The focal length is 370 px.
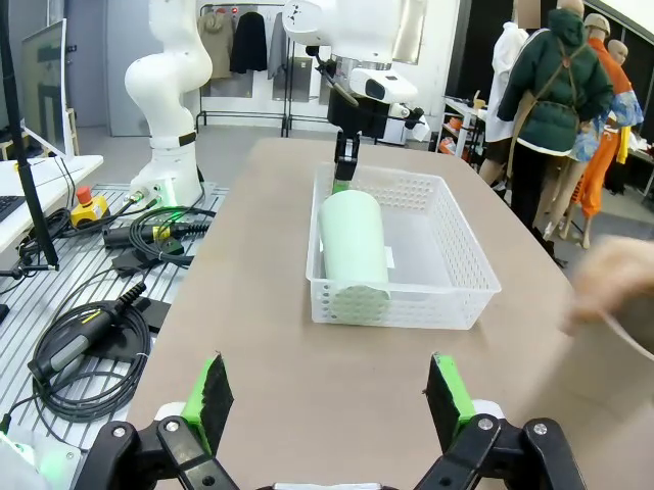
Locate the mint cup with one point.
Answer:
(353, 240)

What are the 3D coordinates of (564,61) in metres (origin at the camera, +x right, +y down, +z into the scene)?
(1.121, -0.941, 1.345)

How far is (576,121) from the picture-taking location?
4.957 ft

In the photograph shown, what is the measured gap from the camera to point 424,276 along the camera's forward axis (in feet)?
1.677

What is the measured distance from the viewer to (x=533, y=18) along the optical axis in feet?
5.522

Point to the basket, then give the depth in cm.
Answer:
(399, 307), 39.3 cm

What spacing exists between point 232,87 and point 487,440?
4.146 meters

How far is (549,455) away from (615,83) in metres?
2.227

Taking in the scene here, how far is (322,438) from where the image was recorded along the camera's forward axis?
29.8cm

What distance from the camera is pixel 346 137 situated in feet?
1.669

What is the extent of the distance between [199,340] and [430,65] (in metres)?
3.881

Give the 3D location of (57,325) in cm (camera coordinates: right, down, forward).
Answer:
(-46.6, 11.3, 51.5)

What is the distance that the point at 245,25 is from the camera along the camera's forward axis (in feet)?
10.099

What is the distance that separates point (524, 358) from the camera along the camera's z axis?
1.280 ft

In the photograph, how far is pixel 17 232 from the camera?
654mm

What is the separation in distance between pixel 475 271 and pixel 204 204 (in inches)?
27.44

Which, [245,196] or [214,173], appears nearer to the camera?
[245,196]

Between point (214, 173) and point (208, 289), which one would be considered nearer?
point (208, 289)

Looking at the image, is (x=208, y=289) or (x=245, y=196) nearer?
(x=208, y=289)
